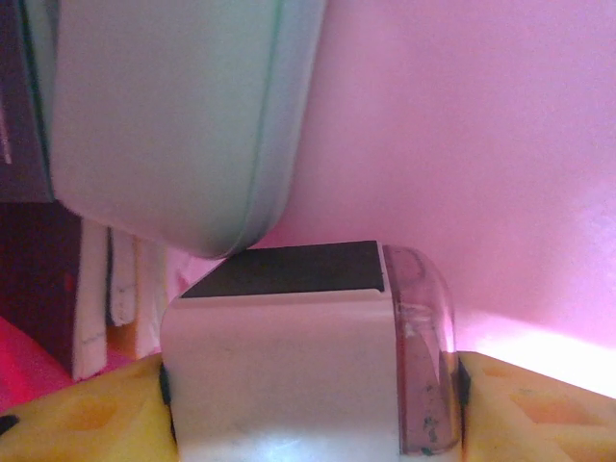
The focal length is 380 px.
> Of the small pale block near (280,366) and the mint pouch near (165,126), which lies nearer to the camera?
small pale block
> What's the straight distance from the mint pouch near (165,126) over to the surface at (294,380) (millimetres)?
72
> Which of the surface at (482,64) or the surface at (376,317) is the shorter distance from the camera?
surface at (376,317)
> Work out whether the surface at (395,109) or the surface at (250,101) is the more distant one.
surface at (395,109)
> Need depth of the surface at (294,380) from the camera. Report lengths in millimetres.
71
> Compute the depth of the surface at (351,283) in camera coordinates. Report lengths in millimetres.
79
